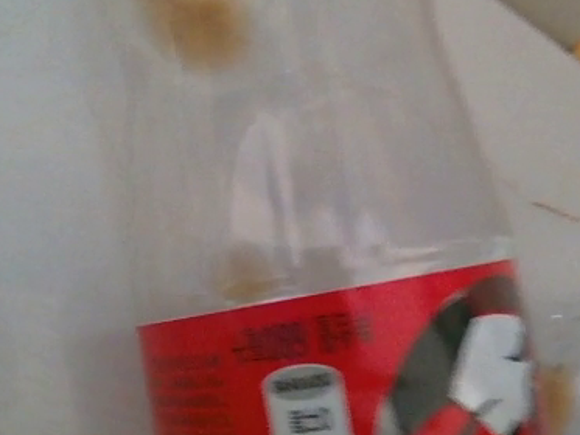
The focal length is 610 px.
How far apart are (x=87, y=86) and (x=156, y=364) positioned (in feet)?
0.227

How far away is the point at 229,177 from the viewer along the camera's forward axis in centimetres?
15.0

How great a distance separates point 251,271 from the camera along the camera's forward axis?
148 millimetres

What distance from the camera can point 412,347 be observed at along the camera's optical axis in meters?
0.087

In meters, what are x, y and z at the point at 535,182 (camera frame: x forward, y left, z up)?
(0.209, -0.083, 0.012)

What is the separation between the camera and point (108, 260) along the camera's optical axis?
0.131 meters

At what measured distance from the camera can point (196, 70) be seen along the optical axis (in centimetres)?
15.2

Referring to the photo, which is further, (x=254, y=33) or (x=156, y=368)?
(x=254, y=33)

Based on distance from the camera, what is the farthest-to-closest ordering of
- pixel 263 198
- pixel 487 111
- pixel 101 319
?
pixel 487 111, pixel 263 198, pixel 101 319

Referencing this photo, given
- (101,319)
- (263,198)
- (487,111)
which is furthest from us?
(487,111)

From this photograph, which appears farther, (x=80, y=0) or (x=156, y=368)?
(x=80, y=0)

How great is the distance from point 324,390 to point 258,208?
0.075 m

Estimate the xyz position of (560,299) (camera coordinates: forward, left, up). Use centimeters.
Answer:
(20.3, -9.0, -2.7)

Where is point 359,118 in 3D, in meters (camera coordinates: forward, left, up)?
(0.175, -0.020, 0.028)

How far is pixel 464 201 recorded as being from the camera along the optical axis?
7.47 inches

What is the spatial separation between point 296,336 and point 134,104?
79 millimetres

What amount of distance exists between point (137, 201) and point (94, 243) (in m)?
0.014

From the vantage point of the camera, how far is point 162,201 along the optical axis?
0.461 feet

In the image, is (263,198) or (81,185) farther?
(263,198)

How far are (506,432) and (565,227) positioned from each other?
0.462 feet

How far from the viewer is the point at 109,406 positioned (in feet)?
0.410

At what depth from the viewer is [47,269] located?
0.409 ft
